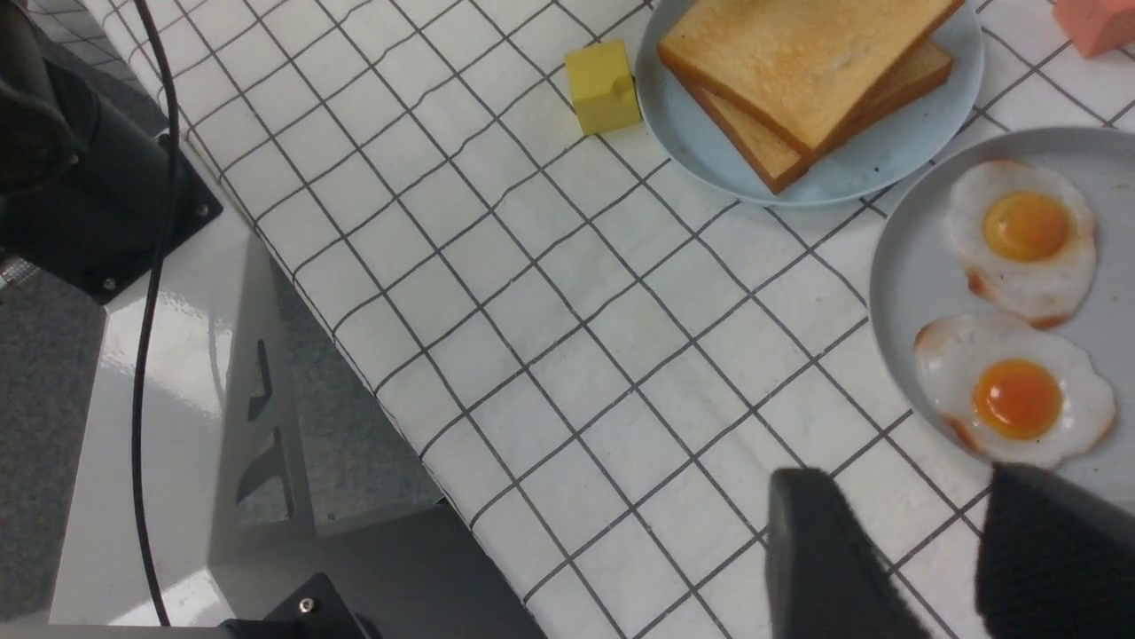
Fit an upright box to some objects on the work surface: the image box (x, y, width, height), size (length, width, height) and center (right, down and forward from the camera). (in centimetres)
yellow cube: [565, 39, 77, 96], [3.5, 3.5, 3.4], [2.2, -13.4, 47.5] cm

